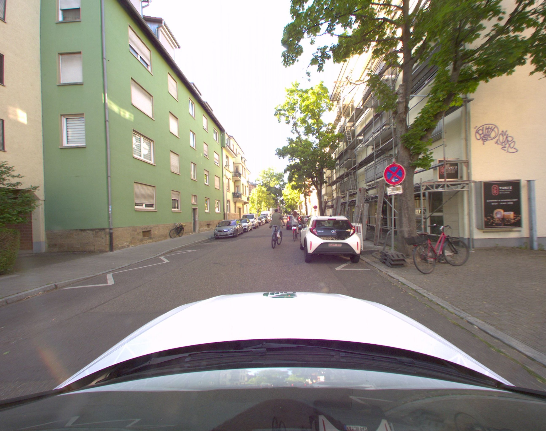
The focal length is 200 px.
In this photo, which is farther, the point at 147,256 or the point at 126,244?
the point at 126,244

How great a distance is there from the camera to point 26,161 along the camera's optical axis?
29.8 feet

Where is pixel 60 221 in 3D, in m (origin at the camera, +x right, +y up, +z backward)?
(-10.34, -0.35, -9.77)

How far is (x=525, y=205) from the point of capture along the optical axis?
276 inches

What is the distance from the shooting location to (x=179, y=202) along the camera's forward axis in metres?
16.5

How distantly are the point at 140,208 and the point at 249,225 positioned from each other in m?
11.3

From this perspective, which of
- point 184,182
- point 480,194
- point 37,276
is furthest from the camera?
point 184,182

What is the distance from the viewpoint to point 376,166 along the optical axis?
12.7 meters

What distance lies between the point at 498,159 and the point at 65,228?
1816cm

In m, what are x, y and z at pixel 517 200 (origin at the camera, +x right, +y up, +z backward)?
(8.02, 0.46, -6.80)

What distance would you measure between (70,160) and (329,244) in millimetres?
12432

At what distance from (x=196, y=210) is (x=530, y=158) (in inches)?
817

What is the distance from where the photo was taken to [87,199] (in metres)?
9.71

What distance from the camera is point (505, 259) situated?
17.7 ft

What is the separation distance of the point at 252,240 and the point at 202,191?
34.9 ft

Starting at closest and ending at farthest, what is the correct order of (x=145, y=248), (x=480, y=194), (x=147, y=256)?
(x=480, y=194), (x=147, y=256), (x=145, y=248)

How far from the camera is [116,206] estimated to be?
10.3 metres

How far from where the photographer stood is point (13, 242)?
237 inches

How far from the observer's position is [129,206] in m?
11.1

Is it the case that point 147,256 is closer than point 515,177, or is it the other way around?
point 515,177

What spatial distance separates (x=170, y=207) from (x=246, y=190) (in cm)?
2486

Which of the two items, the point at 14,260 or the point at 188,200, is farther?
the point at 188,200

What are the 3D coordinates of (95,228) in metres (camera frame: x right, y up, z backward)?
(-8.62, -0.68, -9.71)
